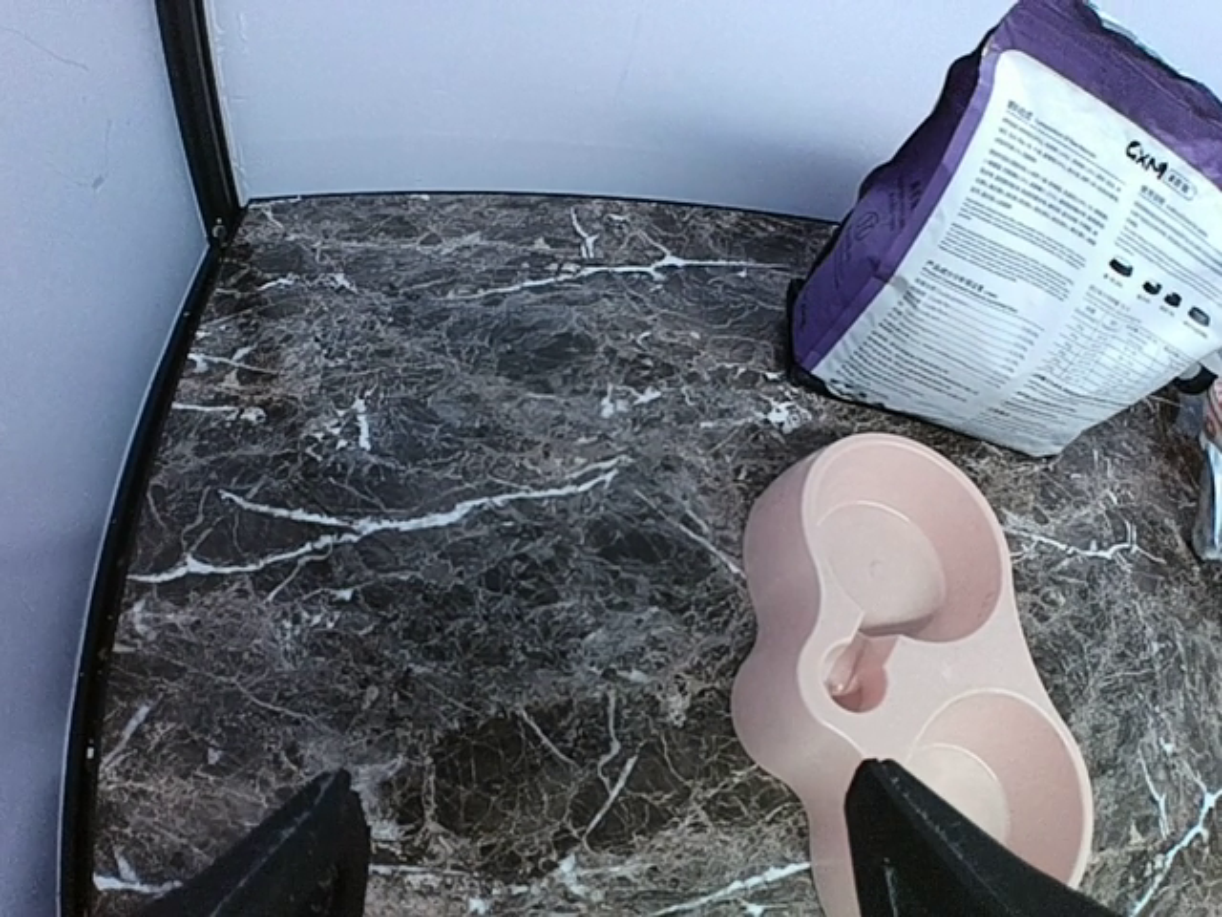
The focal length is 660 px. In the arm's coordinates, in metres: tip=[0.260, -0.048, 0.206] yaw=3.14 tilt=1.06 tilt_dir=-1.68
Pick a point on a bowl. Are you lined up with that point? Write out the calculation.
Bowl: at (919, 650)
Spot straight below the gripper: (528, 853)
Offset right in the picture ~ 0.179 m
Offset up in the picture ~ 0.080 m
Picture right, in the arm's axes = (cos(yaw), sin(yaw)) = (cos(3.14), sin(3.14)) = (-1.000, 0.002)
Picture up, in the arm's axes = (-sin(yaw), cos(yaw)) = (-0.002, -1.000)
Move = offset right * picture right + offset up * picture up = 0.179 * (-1.000, 0.002) + 0.080 * (-0.002, -1.000) = (-0.179, -0.080) m
Goal = tip + move = (0.260, -0.048) + (-0.179, -0.080) = (0.081, -0.128) m
Length of the move = sqrt((-0.179)**2 + (-0.080)**2) = 0.196 m
Lined up (within 0.02 m)? 0.196 >= 0.02, so no
